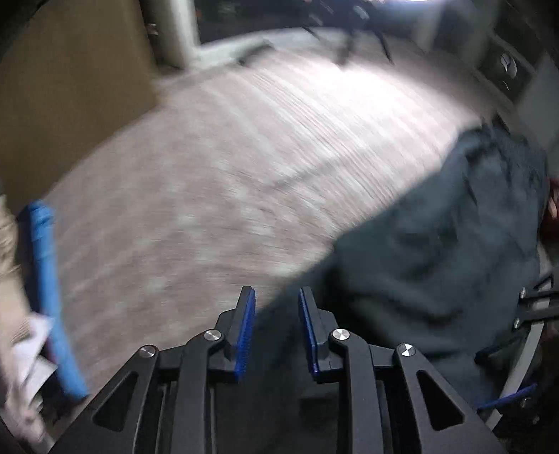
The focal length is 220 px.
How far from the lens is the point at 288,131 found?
0.228m

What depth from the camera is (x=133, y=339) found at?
13.4 cm

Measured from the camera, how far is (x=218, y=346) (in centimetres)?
6.9

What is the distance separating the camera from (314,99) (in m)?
0.257

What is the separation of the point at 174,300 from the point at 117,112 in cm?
27.0

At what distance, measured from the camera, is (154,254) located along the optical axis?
167mm

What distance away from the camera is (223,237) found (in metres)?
0.175

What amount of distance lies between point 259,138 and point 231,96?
10.0cm

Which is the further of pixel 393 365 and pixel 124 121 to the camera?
pixel 124 121

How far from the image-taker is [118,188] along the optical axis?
0.633ft

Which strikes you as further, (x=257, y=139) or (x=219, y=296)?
(x=257, y=139)

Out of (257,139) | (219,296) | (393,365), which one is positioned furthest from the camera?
(257,139)

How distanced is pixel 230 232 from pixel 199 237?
2.7 cm

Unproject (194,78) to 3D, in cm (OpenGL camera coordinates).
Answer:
(-14.0, 24.9, -28.4)

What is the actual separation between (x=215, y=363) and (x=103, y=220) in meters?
0.208

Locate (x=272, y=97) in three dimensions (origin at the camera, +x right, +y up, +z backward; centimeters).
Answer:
(-1.0, 17.3, -25.6)

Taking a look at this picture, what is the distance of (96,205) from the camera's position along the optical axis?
7.20 inches

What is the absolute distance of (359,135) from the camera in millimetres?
231

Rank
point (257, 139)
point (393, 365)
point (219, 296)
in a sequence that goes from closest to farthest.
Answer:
point (393, 365), point (219, 296), point (257, 139)

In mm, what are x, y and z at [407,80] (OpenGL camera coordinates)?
(267, 308, -321)

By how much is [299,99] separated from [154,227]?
0.767 ft

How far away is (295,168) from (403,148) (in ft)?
0.486
